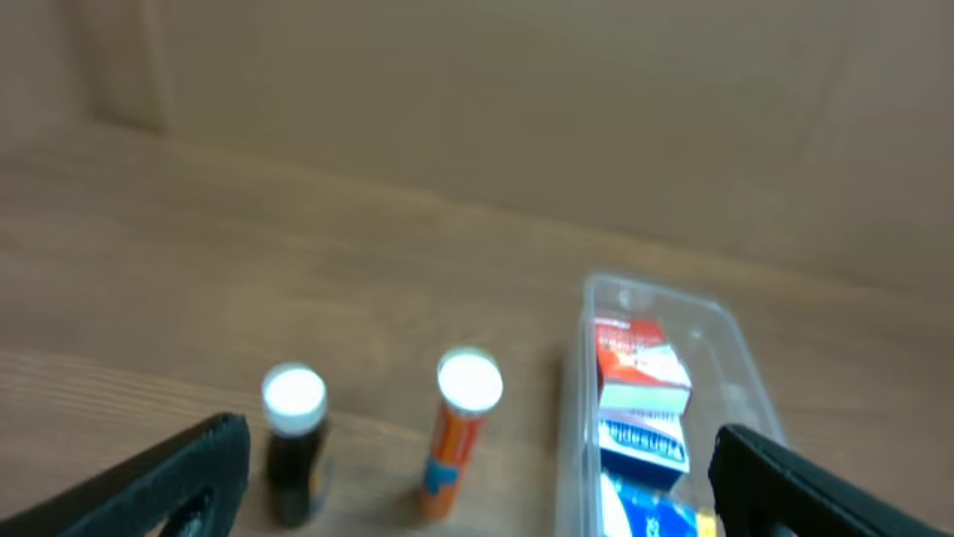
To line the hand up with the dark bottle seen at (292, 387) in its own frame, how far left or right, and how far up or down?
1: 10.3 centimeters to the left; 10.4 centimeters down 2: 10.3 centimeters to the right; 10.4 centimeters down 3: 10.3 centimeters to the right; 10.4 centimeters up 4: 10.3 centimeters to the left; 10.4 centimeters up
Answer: 1
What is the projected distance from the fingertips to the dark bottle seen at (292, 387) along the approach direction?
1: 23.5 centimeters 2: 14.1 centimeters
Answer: 2
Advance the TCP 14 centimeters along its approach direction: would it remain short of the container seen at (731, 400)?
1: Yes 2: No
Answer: 1
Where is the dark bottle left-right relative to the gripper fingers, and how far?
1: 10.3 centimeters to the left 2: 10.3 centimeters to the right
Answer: 1
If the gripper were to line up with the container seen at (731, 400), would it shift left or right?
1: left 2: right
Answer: 2
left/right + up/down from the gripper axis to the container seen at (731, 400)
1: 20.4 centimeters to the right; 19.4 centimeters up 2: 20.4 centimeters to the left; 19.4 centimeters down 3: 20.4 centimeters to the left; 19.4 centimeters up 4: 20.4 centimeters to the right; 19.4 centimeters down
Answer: 4
